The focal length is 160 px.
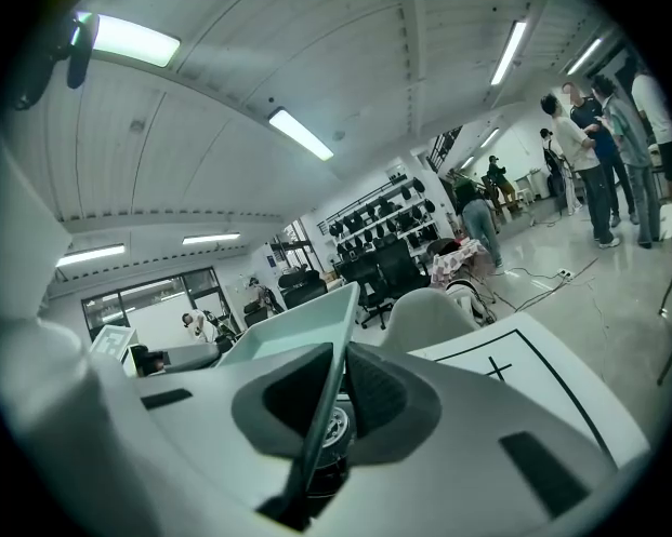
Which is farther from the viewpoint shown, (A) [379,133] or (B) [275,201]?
(B) [275,201]

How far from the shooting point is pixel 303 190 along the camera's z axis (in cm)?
335.9

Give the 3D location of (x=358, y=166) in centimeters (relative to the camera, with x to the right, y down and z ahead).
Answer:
(50.0, -226.4, 325.7)

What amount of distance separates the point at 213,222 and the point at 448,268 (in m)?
3.494

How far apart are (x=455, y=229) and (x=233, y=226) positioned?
5778 mm

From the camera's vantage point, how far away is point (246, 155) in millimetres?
1713

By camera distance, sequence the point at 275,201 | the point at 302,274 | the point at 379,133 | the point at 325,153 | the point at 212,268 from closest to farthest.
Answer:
the point at 302,274 → the point at 325,153 → the point at 379,133 → the point at 275,201 → the point at 212,268

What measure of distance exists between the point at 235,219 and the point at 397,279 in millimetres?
3128

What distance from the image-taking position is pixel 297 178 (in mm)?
2824

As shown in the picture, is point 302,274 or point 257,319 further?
point 257,319

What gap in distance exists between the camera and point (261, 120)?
125.3 centimetres

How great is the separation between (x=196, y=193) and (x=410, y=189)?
342.3cm

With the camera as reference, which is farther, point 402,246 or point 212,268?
point 212,268

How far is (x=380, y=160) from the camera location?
9.919 feet

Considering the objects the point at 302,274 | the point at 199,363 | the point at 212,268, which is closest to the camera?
the point at 199,363

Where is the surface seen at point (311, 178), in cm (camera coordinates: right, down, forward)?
(-50.8, -181.2, 302.8)

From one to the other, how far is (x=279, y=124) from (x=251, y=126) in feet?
0.963

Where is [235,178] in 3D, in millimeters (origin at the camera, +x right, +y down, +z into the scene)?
(-1503, -1327, 2026)

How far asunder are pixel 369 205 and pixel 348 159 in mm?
1140

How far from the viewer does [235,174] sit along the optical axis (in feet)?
6.379

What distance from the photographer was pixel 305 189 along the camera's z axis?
3356mm

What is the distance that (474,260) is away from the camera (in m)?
1.301

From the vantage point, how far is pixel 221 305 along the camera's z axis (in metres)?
3.777
